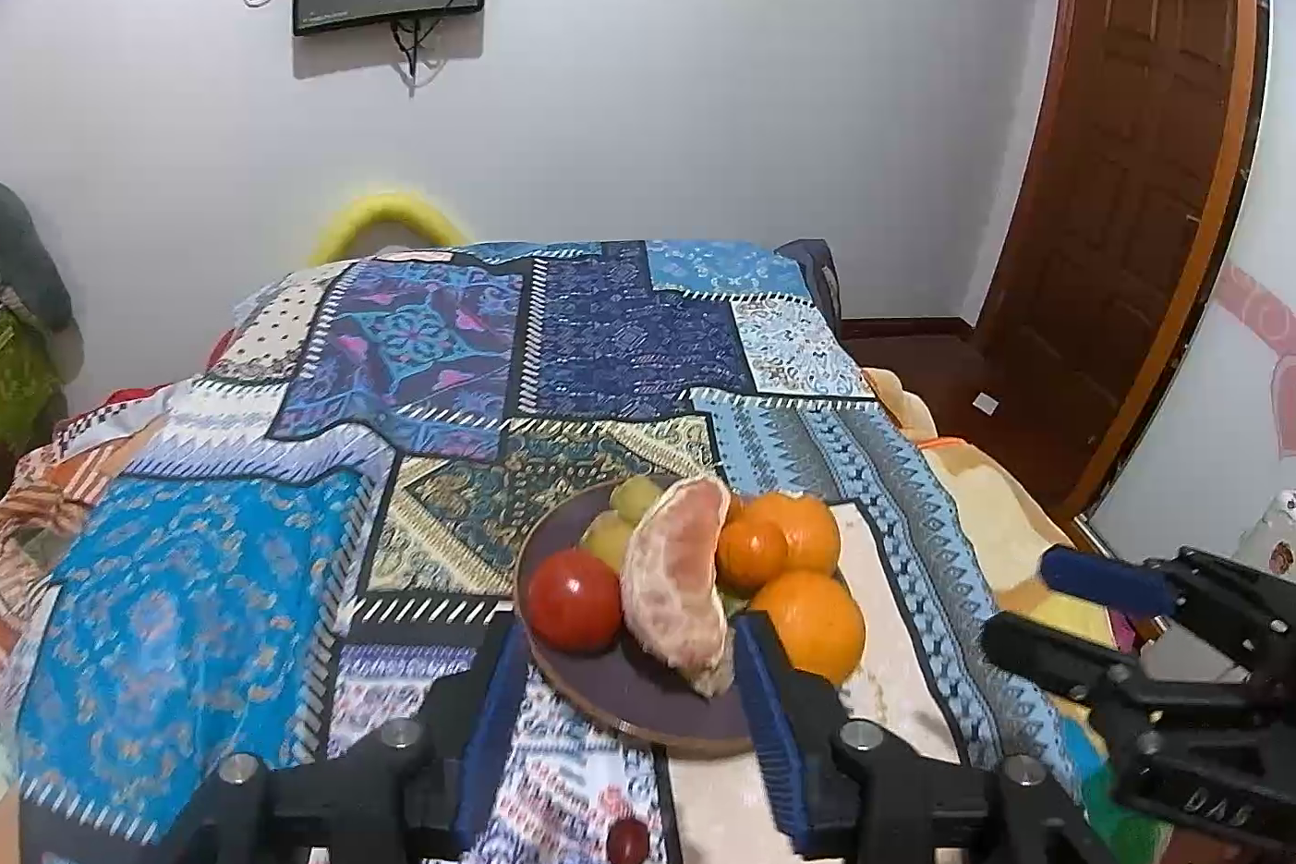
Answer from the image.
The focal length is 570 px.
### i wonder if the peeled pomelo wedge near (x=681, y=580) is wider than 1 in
Yes.

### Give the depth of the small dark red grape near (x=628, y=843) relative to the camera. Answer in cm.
Roughly 20.8 cm from the viewpoint.

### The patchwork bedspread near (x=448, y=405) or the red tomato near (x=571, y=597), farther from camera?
The patchwork bedspread sits farther back.

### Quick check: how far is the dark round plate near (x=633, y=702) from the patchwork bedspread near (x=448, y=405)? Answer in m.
Somewhere around 0.284 m.

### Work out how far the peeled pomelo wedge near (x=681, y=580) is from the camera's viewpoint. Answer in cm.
The peeled pomelo wedge near (x=681, y=580) sits about 26.5 cm away.

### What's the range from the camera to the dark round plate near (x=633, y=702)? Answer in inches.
The dark round plate near (x=633, y=702) sits about 10.3 in away.

